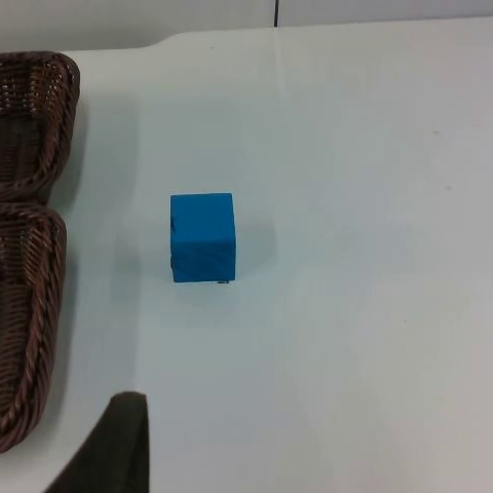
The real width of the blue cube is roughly 0.046 metres.
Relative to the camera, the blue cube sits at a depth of 0.457 metres.
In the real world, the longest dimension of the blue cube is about 0.066 metres.
